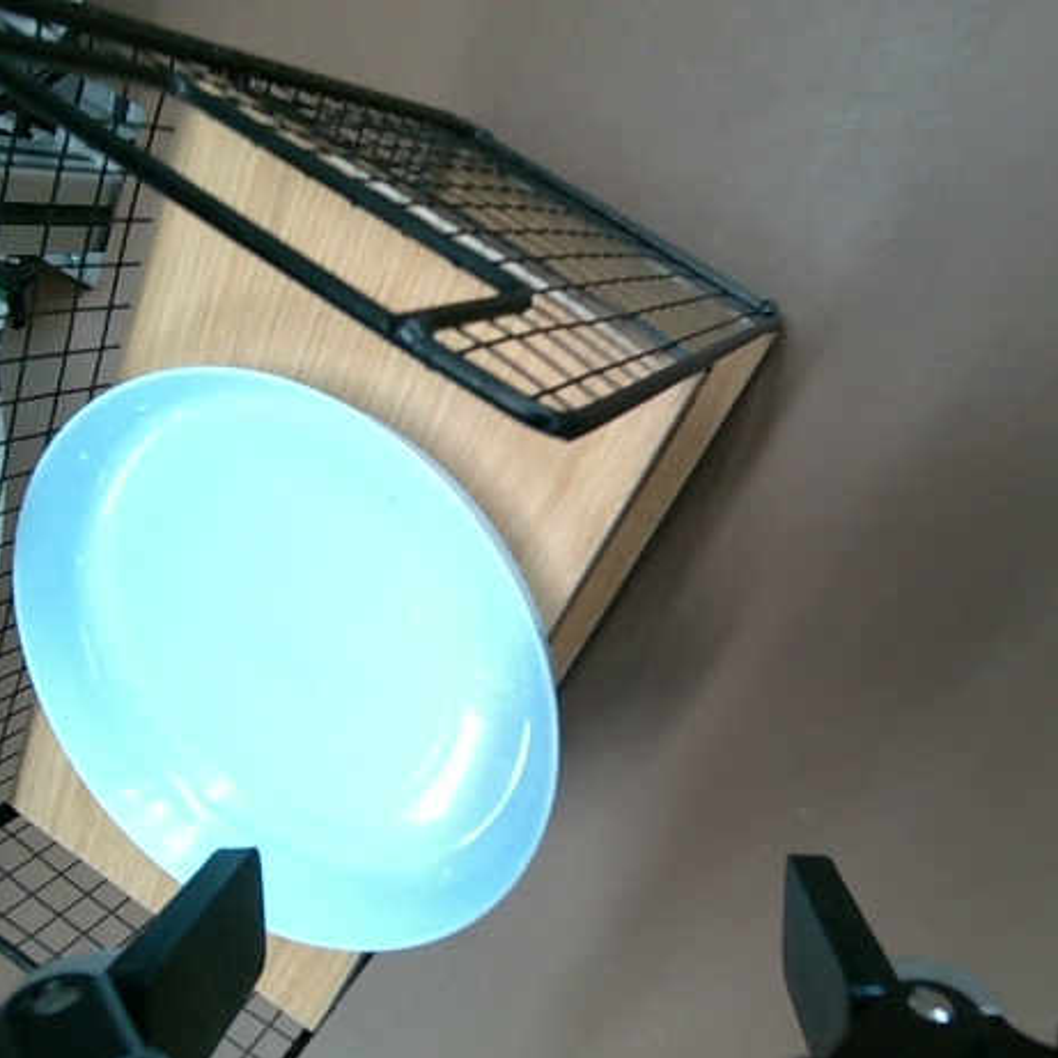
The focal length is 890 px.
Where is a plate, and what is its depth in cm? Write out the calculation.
Position in the image: (281, 632)
Edge pixels: (24, 507), (549, 804)
Span in the image = sqrt((549 - 24)**2 + (804 - 507)**2) = 603 px
Physical span ~ 18.0 cm
Depth = focal length * physical span / span in the image = 890 * 18.0 / 603 = 26.6 cm
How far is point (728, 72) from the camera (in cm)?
33.5
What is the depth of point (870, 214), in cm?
33.4
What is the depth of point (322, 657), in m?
0.27
